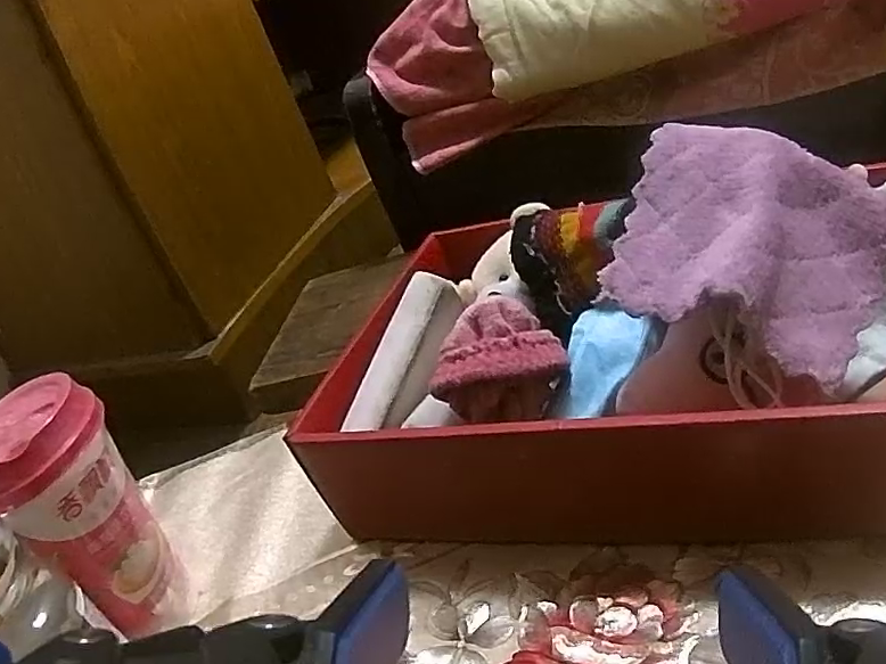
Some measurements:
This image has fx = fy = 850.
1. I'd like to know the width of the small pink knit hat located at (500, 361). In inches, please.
Roughly 2.0 in.
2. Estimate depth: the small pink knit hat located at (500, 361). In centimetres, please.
35.2 cm, roughly.
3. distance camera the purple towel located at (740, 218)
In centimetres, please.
The purple towel located at (740, 218) sits about 32.5 cm away.
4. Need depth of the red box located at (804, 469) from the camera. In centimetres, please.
The red box located at (804, 469) sits about 30.5 cm away.
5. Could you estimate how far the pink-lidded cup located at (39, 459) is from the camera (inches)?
The depth is 12.4 in.
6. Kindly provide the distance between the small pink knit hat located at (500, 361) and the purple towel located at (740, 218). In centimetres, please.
Best guess: 11.4 cm.
